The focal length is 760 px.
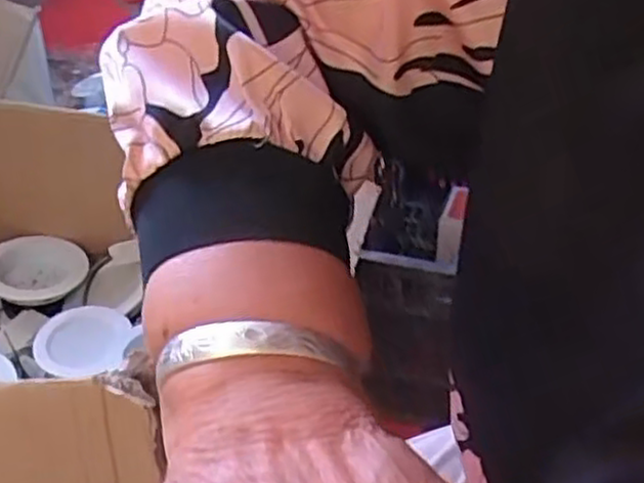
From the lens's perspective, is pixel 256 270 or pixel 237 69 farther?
pixel 237 69

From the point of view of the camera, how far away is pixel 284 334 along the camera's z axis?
21.7cm

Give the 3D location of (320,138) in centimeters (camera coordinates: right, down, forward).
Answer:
(-0.1, -3.5, 26.1)

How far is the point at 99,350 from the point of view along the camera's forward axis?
86.4 cm

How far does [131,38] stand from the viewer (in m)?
0.28

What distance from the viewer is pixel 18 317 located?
37.55 inches

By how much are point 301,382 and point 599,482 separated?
0.283ft

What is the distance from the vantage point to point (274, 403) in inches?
8.01

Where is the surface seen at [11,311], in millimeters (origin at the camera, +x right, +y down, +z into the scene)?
(-402, 91, 951)

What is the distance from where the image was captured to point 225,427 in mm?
203

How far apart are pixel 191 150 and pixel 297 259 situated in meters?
0.05

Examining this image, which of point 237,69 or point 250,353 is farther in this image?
point 237,69

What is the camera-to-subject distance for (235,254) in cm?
23.0

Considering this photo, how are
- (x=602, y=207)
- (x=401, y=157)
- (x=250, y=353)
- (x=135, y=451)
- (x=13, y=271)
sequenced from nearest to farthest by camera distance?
(x=250, y=353) → (x=602, y=207) → (x=401, y=157) → (x=135, y=451) → (x=13, y=271)

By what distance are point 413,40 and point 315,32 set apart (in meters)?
0.04

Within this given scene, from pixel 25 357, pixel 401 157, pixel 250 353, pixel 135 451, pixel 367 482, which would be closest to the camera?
pixel 367 482

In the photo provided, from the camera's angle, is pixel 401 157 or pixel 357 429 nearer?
pixel 357 429

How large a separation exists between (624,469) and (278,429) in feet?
0.32

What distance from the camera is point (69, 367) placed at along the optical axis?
2.754 feet

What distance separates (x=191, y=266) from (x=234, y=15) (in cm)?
9.5

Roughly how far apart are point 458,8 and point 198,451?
0.514 feet

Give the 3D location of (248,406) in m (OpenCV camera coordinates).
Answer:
(-0.020, 0.045, 0.204)

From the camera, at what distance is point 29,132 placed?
921mm
